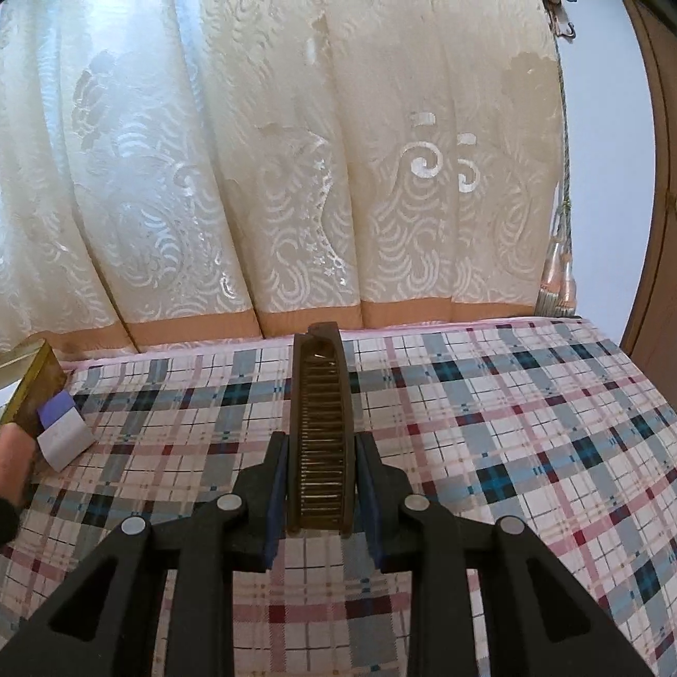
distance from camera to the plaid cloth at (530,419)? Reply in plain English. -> The z-distance from the camera to the plaid cloth at (530,419) is 195 millimetres.
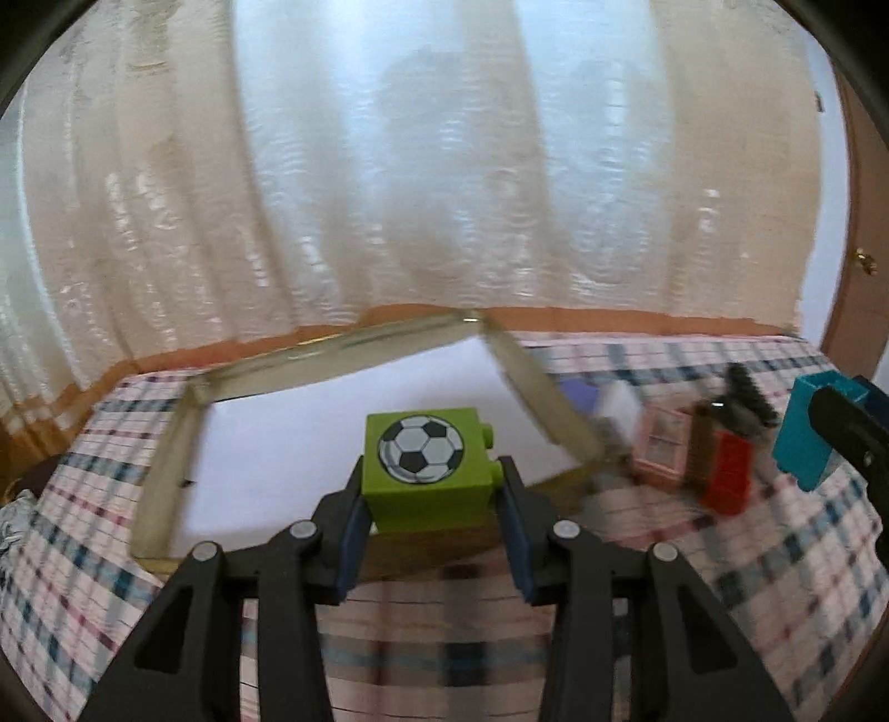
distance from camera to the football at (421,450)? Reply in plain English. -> The z-distance from the camera to the football at (421,450) is 103 millimetres.
